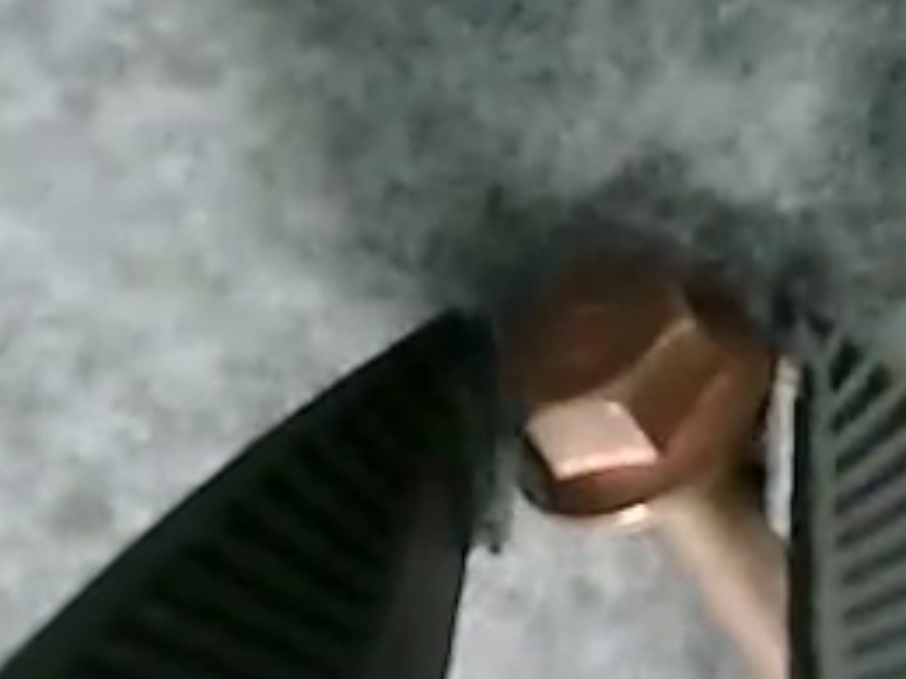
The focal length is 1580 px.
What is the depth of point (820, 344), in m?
0.120
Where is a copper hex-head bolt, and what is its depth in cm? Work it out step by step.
Location: (638, 369)
Edges: (528, 483), (744, 471)
Span in pixels = √((744 − 528)² + (483 − 471)²) = 216 px
Actual span ≈ 1.7 cm
Distance from the camera = focal length × actual span ÷ span in pixels = 1580 × 1.7 ÷ 216 = 12.4 cm
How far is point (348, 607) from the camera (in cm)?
9.7
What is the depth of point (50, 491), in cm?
12.5
